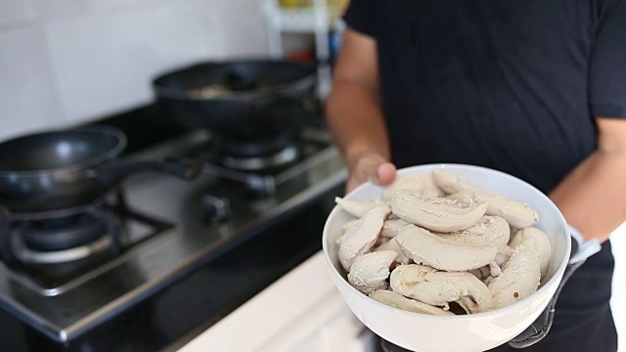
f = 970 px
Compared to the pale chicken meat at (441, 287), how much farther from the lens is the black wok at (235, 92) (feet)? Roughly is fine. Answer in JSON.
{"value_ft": 3}
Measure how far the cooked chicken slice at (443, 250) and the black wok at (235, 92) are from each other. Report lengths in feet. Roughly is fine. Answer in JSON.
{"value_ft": 3}
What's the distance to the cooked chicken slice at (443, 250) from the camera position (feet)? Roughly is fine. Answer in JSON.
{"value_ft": 3}
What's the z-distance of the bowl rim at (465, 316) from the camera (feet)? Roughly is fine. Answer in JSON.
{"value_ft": 3}
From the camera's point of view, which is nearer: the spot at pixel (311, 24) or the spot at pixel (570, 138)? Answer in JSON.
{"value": "spot at pixel (570, 138)"}
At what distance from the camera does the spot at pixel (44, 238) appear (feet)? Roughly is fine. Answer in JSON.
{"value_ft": 5}
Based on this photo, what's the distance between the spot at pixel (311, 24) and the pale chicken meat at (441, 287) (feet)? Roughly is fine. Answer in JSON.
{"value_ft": 5}
